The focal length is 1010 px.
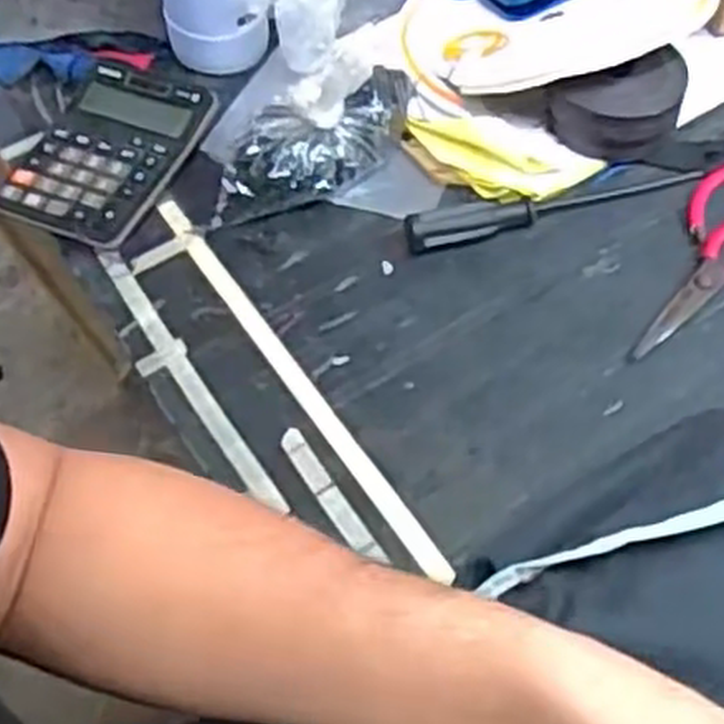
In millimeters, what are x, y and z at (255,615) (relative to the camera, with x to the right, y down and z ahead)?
(-39, 96, 401)

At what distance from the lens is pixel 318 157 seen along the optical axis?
26.91 inches

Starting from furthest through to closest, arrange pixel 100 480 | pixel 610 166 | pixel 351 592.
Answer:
pixel 610 166 > pixel 100 480 > pixel 351 592

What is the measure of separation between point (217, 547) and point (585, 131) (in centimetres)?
40.9

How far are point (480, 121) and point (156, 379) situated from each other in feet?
0.915

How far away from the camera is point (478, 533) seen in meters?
0.544

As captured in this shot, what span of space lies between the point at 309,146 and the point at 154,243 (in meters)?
0.125

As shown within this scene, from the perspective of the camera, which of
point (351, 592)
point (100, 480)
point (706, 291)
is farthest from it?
point (706, 291)

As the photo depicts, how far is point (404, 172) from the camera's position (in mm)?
711

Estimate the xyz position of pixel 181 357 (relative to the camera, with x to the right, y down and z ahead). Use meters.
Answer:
(-0.110, -0.004, 0.640)

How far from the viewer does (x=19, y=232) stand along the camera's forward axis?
1.361m

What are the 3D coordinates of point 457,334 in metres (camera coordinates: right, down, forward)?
(0.060, -0.017, 0.630)

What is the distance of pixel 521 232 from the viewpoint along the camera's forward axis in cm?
66.4

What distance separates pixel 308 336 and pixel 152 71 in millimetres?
269

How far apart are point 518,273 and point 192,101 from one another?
27.4cm

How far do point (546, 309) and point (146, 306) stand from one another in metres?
0.255

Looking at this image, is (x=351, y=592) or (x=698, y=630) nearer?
(x=351, y=592)

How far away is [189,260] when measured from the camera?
2.258 ft

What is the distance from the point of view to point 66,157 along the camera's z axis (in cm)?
73.0

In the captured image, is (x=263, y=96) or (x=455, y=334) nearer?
(x=455, y=334)

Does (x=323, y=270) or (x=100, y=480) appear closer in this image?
(x=100, y=480)

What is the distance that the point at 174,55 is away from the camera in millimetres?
786

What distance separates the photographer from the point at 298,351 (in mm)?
638
